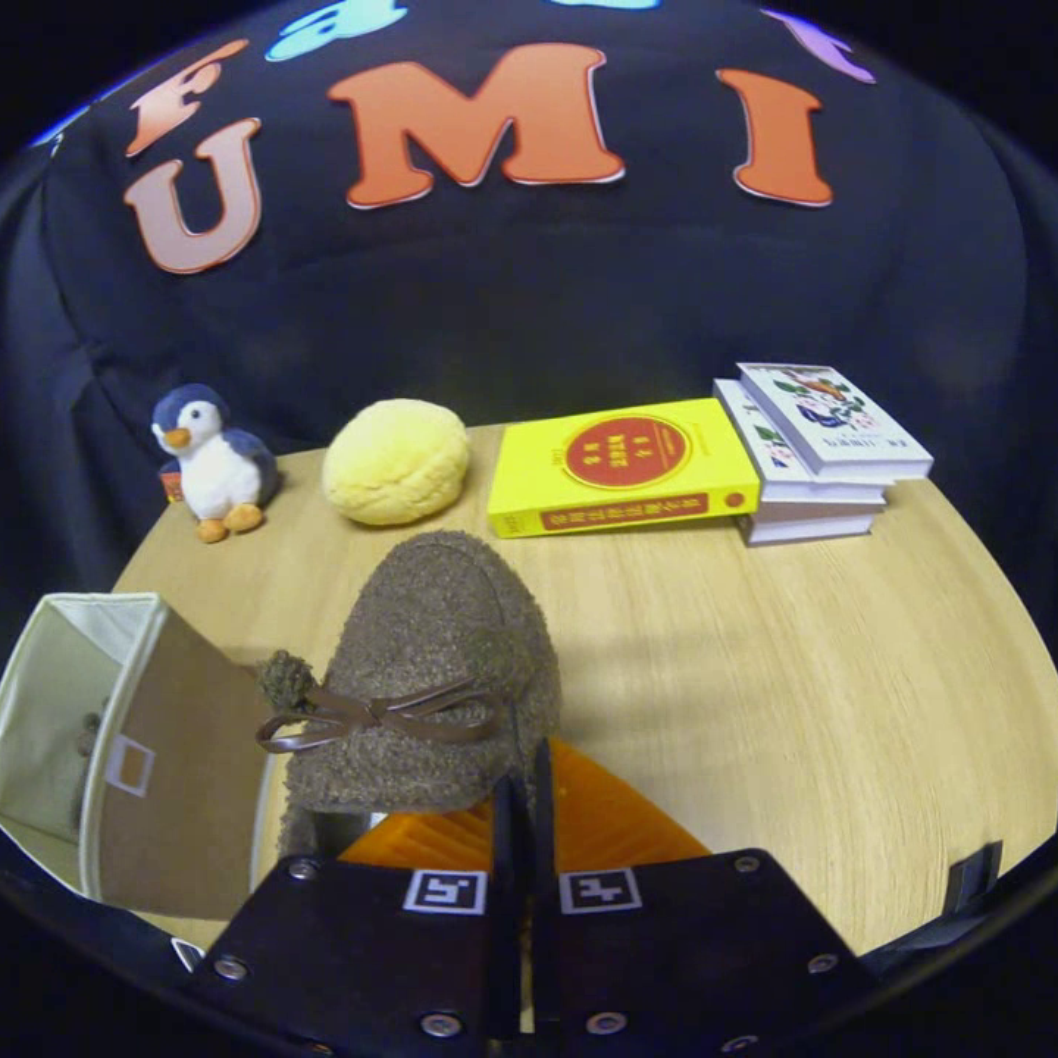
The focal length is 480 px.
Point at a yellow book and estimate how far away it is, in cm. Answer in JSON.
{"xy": [634, 465], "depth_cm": 48.5}
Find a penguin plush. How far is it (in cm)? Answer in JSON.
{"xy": [228, 468], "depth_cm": 54.8}
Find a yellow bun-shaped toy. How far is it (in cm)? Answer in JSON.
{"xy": [398, 450], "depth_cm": 48.7}
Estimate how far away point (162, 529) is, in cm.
62.4
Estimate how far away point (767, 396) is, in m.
0.494
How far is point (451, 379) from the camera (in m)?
0.692
